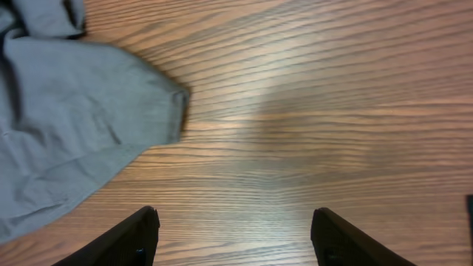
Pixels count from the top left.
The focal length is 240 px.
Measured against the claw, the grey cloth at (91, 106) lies left.
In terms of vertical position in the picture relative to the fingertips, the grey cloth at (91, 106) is further up.
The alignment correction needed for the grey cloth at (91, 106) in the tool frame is 189 mm left and 29 mm down.
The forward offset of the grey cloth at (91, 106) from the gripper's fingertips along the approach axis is 225 mm.
